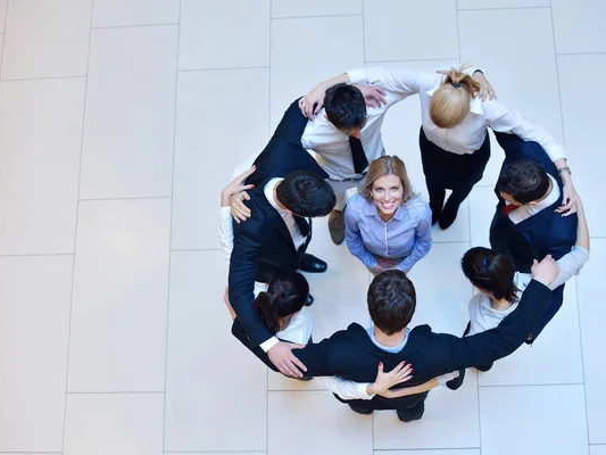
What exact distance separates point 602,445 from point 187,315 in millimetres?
2194

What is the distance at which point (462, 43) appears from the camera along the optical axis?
10.6 feet

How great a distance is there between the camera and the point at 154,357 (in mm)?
2991

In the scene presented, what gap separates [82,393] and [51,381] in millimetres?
192

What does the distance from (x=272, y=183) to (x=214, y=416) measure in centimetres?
143

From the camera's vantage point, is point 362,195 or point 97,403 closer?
point 362,195

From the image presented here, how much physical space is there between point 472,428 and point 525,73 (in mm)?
1971

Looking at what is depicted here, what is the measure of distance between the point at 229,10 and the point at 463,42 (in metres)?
1.42

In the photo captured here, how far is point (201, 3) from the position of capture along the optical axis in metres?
3.43

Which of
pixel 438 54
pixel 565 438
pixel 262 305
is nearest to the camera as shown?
pixel 262 305

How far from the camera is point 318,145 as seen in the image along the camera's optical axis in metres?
2.31

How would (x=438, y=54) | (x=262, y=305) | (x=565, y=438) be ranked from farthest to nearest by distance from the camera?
(x=438, y=54) > (x=565, y=438) > (x=262, y=305)

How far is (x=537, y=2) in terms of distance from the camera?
3.24 metres

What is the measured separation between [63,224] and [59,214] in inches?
2.7

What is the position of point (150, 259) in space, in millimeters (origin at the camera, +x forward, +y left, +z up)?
(3123, 852, -181)

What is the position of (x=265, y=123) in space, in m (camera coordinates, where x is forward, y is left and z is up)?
(3.24, 0.22, 0.61)

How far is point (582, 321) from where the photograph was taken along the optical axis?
9.26 feet

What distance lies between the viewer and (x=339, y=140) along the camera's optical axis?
229 cm

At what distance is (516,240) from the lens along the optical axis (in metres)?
2.16

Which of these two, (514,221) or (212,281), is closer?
(514,221)

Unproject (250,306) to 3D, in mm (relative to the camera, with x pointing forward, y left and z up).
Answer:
(2126, 199, -302)

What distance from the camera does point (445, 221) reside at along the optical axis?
2.91 meters

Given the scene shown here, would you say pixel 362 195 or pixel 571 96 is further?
pixel 571 96
